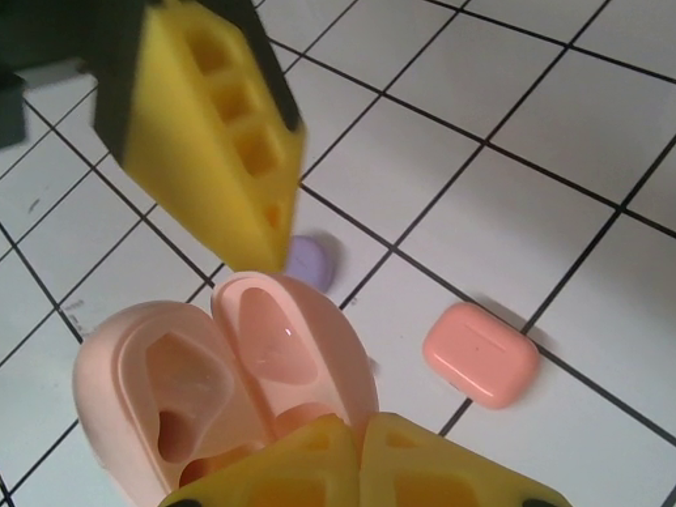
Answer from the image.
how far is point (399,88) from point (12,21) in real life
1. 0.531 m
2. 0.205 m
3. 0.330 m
3. 0.330 m

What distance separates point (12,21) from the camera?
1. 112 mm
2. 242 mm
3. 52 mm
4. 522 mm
1. 112 mm

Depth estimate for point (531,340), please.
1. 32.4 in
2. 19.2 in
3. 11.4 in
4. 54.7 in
3. 11.4 in

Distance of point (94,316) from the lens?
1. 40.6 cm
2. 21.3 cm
1. 40.6 cm

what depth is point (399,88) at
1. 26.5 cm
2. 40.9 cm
2. 40.9 cm

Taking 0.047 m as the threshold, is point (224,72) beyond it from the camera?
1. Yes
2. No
1. Yes

